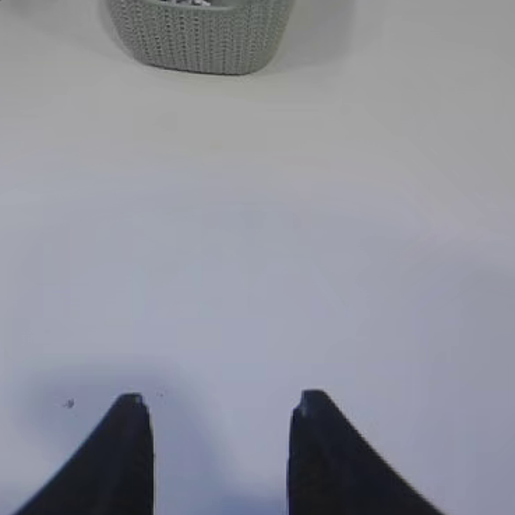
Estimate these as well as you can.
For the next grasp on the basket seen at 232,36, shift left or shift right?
Right
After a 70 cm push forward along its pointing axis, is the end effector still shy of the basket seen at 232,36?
No
